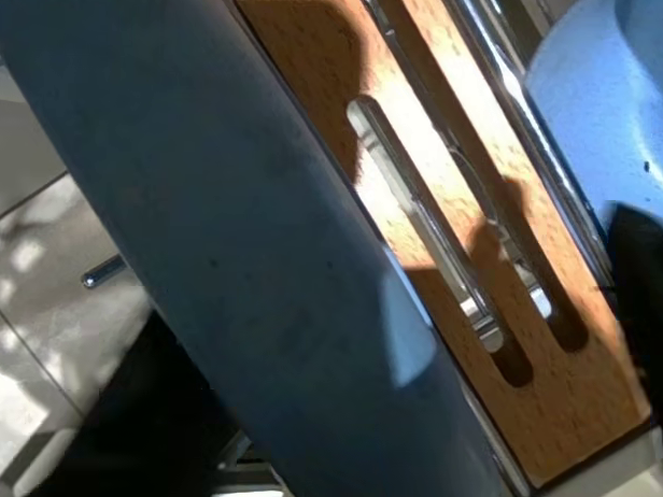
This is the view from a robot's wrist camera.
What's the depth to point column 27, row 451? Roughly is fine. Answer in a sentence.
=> The estimated depth of point column 27, row 451 from the camera is 82 centimeters.
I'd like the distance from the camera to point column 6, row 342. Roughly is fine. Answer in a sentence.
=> The camera's distance to point column 6, row 342 comes out to 81 centimeters.
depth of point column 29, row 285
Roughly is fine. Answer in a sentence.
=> Along the camera's viewing axis, point column 29, row 285 is 81 centimeters out.
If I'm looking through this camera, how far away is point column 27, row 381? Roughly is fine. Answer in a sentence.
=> Point column 27, row 381 lies at roughly 82 centimeters from the camera.
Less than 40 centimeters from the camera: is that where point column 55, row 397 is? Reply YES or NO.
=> NO
